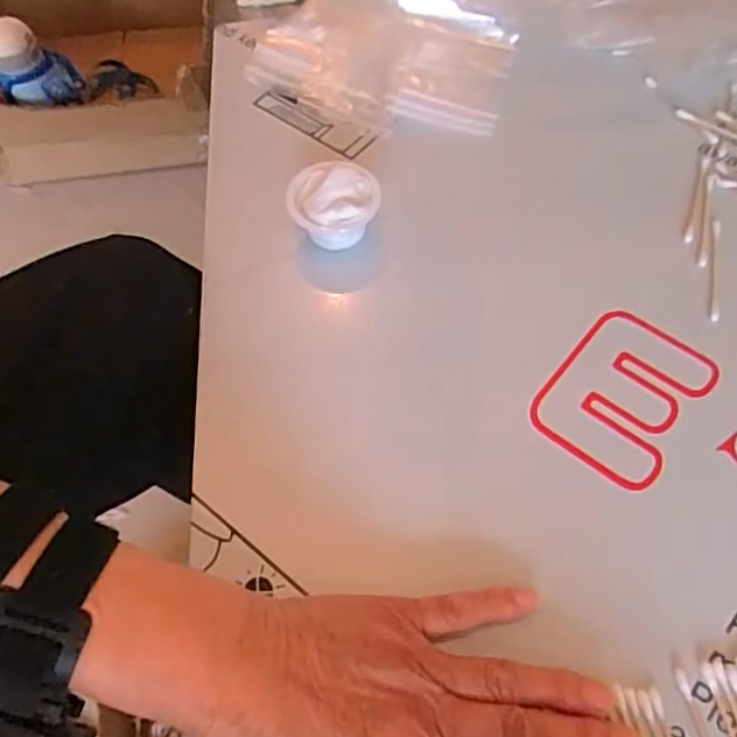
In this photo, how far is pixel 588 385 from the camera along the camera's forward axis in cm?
36.7

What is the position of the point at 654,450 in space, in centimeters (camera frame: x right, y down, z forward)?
(14.4, 4.1, 34.8)

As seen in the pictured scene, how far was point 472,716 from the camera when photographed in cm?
27.6

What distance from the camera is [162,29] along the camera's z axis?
1239 mm

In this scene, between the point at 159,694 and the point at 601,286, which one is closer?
the point at 159,694

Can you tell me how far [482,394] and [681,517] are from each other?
0.113 m

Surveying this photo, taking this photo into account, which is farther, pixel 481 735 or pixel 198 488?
pixel 198 488

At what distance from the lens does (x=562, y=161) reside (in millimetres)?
445

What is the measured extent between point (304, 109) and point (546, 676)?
37.6cm

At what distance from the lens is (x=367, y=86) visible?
467mm

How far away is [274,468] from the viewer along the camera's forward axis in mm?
358

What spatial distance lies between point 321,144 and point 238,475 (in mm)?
236

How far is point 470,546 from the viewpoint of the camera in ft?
1.087

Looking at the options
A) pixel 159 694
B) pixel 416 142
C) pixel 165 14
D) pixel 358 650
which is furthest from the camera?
pixel 165 14

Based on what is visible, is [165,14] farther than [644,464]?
Yes

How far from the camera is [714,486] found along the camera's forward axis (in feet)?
1.105

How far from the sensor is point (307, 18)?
51.5cm

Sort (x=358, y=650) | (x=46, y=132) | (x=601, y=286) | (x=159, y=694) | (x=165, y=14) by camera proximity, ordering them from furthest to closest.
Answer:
(x=165, y=14) → (x=46, y=132) → (x=601, y=286) → (x=358, y=650) → (x=159, y=694)

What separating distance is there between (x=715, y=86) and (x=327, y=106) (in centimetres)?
26.1

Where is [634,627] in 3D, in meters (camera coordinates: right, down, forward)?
(0.119, 0.116, 0.308)

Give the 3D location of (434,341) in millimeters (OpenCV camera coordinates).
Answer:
(37, -15, 388)

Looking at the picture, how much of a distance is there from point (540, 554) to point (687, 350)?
0.466ft

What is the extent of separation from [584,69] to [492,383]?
25.9 centimetres
